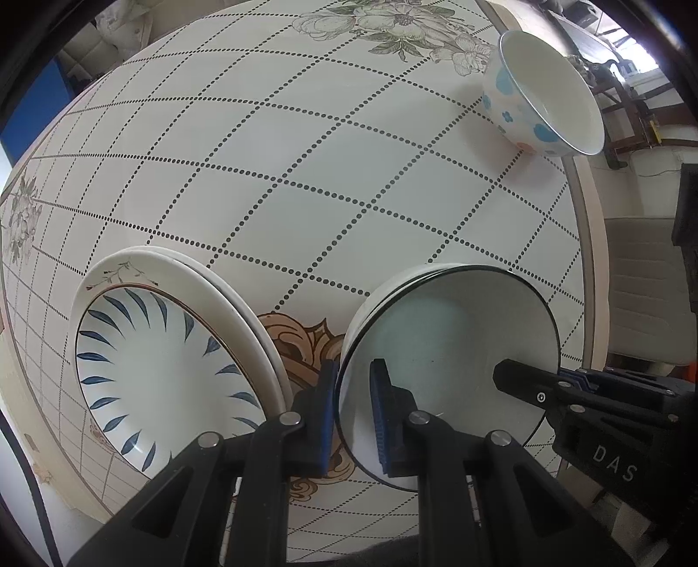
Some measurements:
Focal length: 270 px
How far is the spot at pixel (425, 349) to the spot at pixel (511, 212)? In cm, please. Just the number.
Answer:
12.9
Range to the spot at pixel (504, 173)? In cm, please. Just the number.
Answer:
16.9
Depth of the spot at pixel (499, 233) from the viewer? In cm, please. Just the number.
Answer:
17.7
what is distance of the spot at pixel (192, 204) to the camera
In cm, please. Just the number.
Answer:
15.6
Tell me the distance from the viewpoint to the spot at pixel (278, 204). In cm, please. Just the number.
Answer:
16.2
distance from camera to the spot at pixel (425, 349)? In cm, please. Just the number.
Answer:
14.7
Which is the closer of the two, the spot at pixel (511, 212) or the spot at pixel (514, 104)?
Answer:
spot at pixel (514, 104)
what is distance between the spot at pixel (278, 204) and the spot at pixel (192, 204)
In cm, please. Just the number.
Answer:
6.4
